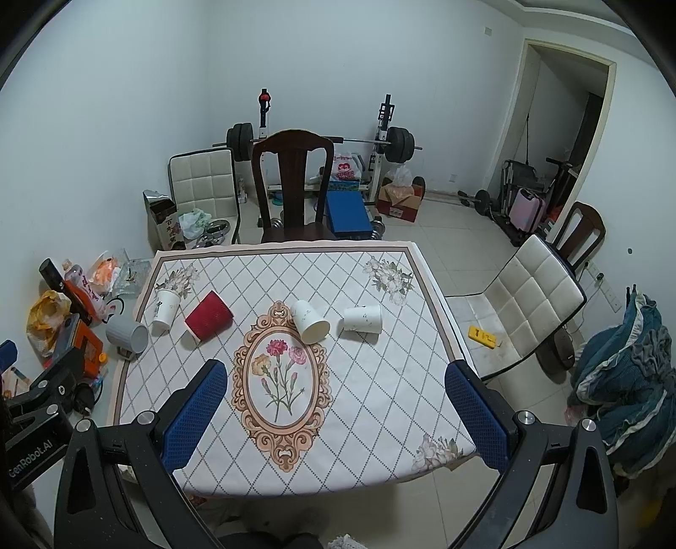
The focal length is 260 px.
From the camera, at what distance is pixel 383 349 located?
60.9 cm

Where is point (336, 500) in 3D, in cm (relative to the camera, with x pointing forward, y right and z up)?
(85.5, 0.1, -92.8)

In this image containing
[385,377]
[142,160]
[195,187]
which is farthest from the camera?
[195,187]

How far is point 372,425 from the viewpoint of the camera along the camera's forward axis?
48.3 cm

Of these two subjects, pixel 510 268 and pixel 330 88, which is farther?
pixel 330 88

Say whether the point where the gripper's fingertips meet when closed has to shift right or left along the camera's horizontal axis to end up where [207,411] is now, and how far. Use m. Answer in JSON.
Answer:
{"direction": "left", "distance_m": 0.054}

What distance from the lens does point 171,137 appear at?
1.152 m

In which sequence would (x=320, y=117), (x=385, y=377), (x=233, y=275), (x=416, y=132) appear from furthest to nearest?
(x=416, y=132) > (x=320, y=117) > (x=233, y=275) > (x=385, y=377)

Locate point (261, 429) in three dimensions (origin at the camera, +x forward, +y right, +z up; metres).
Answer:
(0.456, -0.151, -0.287)

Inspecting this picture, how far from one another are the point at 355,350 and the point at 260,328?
235 millimetres

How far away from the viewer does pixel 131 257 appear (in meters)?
0.912

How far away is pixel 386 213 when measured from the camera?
2338mm

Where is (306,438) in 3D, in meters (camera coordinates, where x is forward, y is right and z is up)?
(0.453, -0.059, -0.301)

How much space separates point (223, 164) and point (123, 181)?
1.968 ft

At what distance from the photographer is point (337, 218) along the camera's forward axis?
71.59 inches

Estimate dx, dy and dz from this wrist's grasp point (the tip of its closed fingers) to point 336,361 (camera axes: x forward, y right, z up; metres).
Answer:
(0.450, 0.001, -0.133)

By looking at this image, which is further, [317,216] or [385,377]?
[317,216]

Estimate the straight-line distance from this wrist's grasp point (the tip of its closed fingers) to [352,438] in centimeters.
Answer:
42.8

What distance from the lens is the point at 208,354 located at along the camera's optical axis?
0.554 m

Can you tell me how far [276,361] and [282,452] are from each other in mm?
209

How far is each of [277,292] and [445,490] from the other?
3.864 feet

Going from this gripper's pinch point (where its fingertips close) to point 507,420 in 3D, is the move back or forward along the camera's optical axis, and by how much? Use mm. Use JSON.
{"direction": "back", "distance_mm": 65}

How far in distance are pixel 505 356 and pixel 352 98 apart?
2247mm

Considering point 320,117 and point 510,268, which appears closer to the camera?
point 510,268

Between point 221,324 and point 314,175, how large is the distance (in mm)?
2106

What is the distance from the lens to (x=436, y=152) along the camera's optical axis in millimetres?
2353

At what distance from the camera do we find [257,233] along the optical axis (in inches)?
78.13
